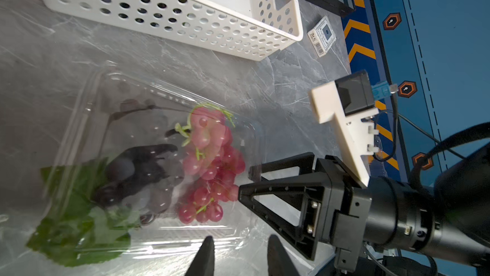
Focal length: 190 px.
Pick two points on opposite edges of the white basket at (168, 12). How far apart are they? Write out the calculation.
True size ≈ 26.5 cm
Edges: (77, 16), (300, 16)
Apparent size = 300 - 77 = 223 px
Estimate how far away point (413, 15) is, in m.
0.519
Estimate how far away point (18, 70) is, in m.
0.155
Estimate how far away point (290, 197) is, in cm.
19.0
